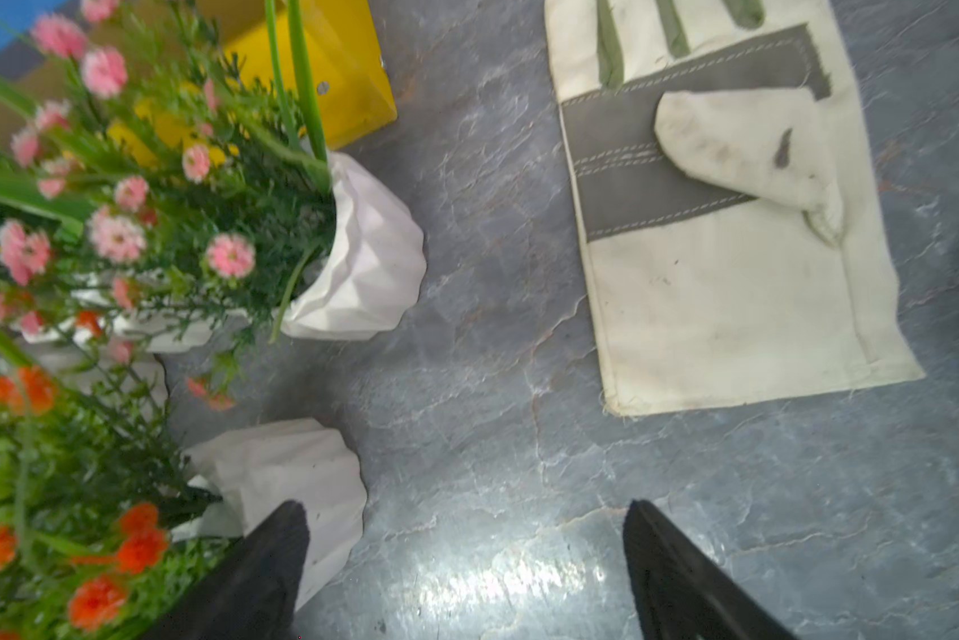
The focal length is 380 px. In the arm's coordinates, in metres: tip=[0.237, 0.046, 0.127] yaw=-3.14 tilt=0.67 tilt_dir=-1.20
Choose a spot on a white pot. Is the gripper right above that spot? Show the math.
White pot: at (265, 465)
Spot straight below the gripper: (523, 443)
Offset right in the image ≈ -0.113 m
Offset up in the image ≈ -0.007 m
Image right, in the arm's axes = (cos(yaw), sin(yaw)) = (cos(-3.14), sin(-3.14)) = (-1.000, -0.002)
Image up, in the arm's axes = (-sin(yaw), cos(yaw)) = (0.002, -1.000)
Move = offset right × image right + offset up × image up = -0.113 × (-1.000, -0.002) + (-0.007) × (0.002, -1.000) = (0.113, 0.007) m
Target = tip + move = (0.237, 0.046) + (0.113, 0.007) = (0.350, 0.053) m
Length of the move = √(0.113² + 0.007²) = 0.113 m
Lined up (within 0.02 m)? 0.113 ≥ 0.02, so no
